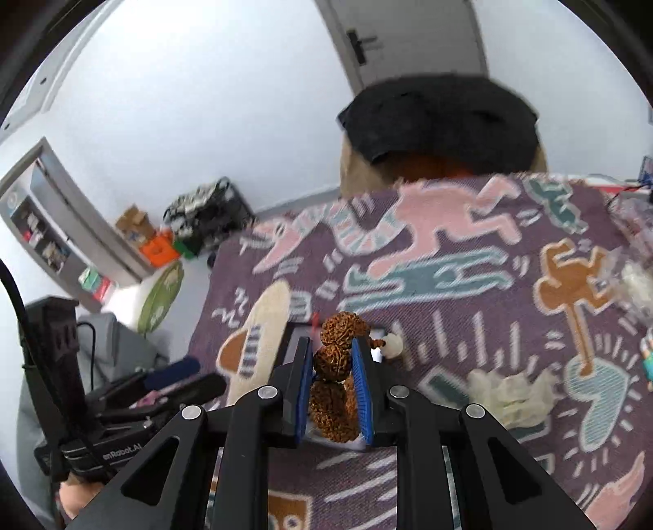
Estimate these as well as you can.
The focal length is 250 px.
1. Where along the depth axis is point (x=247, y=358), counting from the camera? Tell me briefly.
Point (x=247, y=358) appears at a camera distance of 31.5 cm.
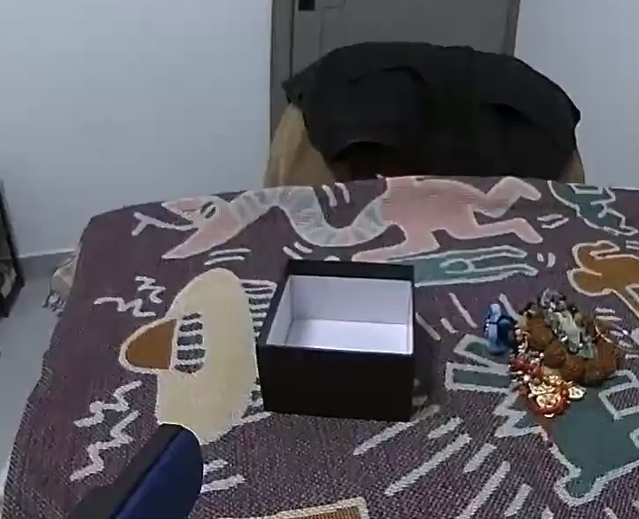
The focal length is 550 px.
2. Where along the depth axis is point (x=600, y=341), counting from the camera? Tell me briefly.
Point (x=600, y=341) appears at a camera distance of 40.9 cm.
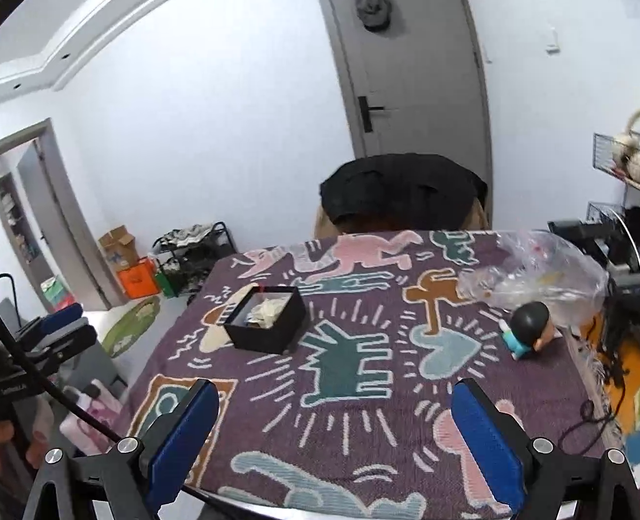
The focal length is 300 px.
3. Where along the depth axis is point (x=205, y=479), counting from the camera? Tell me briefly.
Point (x=205, y=479) appears at a camera distance of 29.4 cm.
